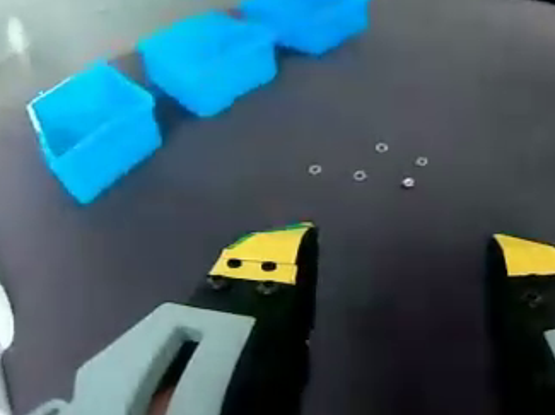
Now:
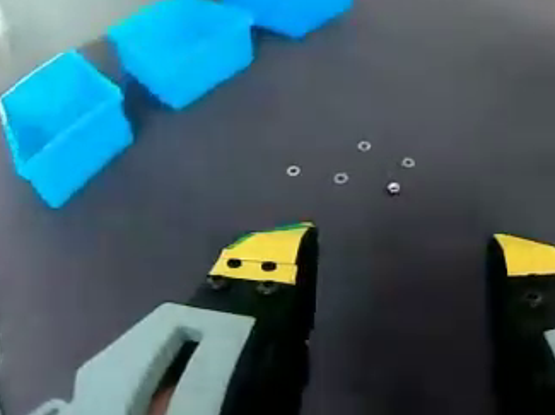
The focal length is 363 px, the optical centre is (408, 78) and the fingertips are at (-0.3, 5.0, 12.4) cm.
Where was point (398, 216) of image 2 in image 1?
[406, 216]
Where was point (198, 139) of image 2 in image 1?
[223, 145]
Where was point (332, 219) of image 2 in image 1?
[338, 220]
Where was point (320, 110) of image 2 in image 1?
[339, 117]
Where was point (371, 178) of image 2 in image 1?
[387, 177]
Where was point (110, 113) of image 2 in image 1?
[140, 118]
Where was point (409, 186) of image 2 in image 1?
[421, 183]
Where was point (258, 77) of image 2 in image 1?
[280, 91]
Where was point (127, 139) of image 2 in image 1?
[155, 142]
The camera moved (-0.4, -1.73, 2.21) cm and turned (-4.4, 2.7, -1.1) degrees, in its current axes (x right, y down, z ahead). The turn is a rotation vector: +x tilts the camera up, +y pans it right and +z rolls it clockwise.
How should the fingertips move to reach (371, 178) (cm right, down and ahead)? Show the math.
In image 1: (387, 177)
Lens distortion: small
Corrected for the turn = (387, 177) rotated by (4.4, -2.7, 1.1) degrees = (369, 147)
Shift in y = 147 − 178 = -31 px
Pixels from centre = 147 − 78 = 69 px
Depth = (focal length × move down − pixels from centre × move ahead) / shift = (363 × (-1.73) − 69 × 2.21) / (-31) = (-627.99 − 152.49) / (-31) = -780.48 / (-31) = 25.2 cm
Right of the camera ≈ -2.7 cm
Down from the camera ≈ 7.2 cm
Offset = (right, down, depth) − fingertips = (-2.7, 7.2, 25.2) − (-0.3, 5.0, 12.4) = (-2.4, 2.2, 12.8) cm
If I closed now, would that point be between the fingertips? no
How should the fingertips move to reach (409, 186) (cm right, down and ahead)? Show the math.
In image 1: (421, 183)
Lens distortion: small
Corrected for the turn = (421, 183) rotated by (4.4, -2.7, 1.1) degrees = (402, 153)
Shift in y = 153 − 186 = -33 px
Pixels from centre = 153 − 78 = 75 px
Depth = (focal length × move down − pixels from centre × move ahead) / shift = (363 × (-1.73) − 75 × 2.21) / (-33) = (-627.99 − 165.75) / (-33) = -793.74 / (-33) = 24.1 cm
Right of the camera ≈ 0.1 cm
Down from the camera ≈ 7.4 cm
Offset = (right, down, depth) − fingertips = (0.1, 7.4, 24.1) − (-0.3, 5.0, 12.4) = (0.4, 2.4, 11.7) cm
If I closed now, would that point be between the fingertips? no
